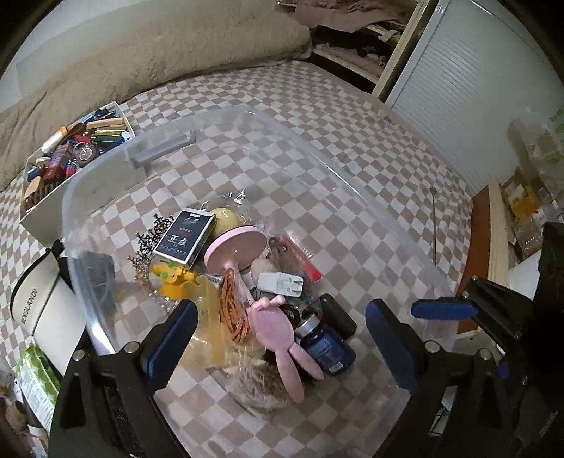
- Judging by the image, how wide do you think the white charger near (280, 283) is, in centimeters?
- I'd put it at 2.9 cm.
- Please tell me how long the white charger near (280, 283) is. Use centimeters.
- Around 6.4 cm, longest side.
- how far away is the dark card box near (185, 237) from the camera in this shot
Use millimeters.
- I'd say 273 mm.
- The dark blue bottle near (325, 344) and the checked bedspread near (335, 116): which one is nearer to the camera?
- The dark blue bottle is nearer.
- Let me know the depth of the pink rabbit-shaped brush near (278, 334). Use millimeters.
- Around 246 mm.
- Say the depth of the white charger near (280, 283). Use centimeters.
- It's roughly 27.4 cm from the lens.
